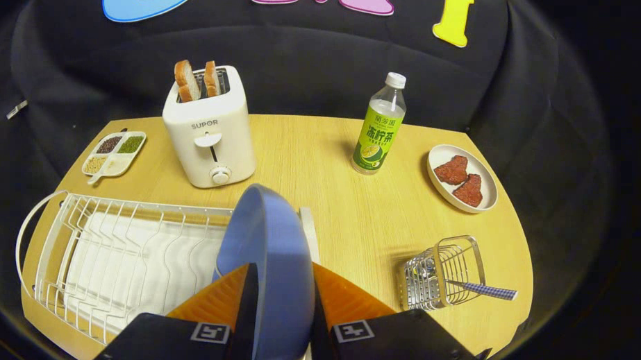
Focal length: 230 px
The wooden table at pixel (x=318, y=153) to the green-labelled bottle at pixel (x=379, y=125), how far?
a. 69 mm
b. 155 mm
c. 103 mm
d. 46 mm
b
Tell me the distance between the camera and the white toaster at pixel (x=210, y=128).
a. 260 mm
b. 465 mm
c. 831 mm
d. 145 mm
a
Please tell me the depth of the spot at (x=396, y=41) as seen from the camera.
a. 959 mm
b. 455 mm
b
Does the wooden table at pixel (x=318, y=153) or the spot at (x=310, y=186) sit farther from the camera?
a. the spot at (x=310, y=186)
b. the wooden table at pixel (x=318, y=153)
b
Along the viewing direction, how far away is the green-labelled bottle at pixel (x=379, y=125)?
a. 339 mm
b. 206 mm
a
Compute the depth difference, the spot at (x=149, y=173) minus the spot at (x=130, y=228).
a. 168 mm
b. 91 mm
b
